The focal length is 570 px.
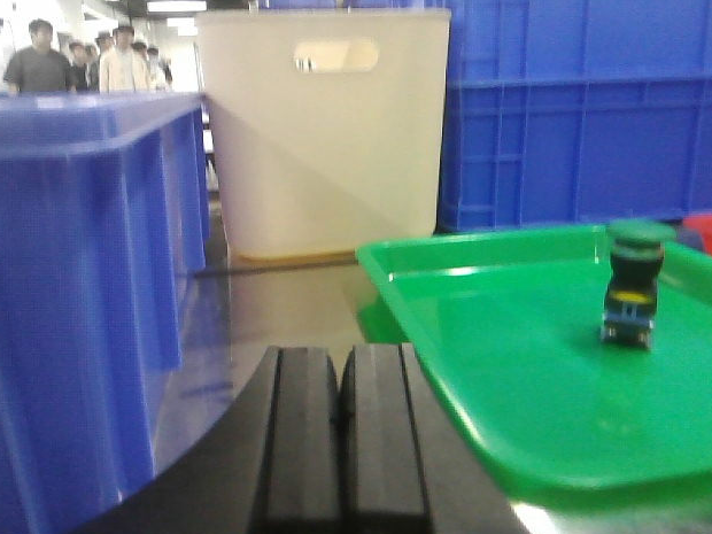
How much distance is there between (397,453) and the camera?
0.079 m

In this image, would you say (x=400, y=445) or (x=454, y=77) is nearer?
(x=400, y=445)

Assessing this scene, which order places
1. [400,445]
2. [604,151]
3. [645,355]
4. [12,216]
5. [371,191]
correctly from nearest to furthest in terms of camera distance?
[400,445] < [12,216] < [645,355] < [371,191] < [604,151]

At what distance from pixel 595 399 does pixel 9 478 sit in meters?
0.272

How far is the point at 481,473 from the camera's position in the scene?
75mm

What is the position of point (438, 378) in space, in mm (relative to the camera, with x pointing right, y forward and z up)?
(39, 274, -53)

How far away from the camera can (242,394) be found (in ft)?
0.305

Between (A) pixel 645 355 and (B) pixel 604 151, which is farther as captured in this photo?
(B) pixel 604 151

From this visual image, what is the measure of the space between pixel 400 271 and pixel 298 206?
0.401 feet

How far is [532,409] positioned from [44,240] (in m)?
0.244

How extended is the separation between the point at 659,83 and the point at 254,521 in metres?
0.673

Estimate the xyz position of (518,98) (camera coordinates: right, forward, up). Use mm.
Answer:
(167, 584, 174)

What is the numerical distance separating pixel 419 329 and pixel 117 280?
0.603ft

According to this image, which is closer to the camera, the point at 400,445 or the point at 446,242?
the point at 400,445

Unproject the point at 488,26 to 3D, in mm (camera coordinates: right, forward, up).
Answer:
(131, 560, 238)

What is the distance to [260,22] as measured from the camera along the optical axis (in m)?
0.480

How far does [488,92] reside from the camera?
0.576 meters

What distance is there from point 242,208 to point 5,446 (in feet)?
1.251

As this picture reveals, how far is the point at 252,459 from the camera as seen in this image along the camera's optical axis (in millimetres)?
76

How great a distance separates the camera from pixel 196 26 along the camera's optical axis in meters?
0.495

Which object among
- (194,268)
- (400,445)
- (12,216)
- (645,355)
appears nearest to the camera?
(400,445)

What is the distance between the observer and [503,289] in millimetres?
470

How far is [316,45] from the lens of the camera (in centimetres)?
49.8
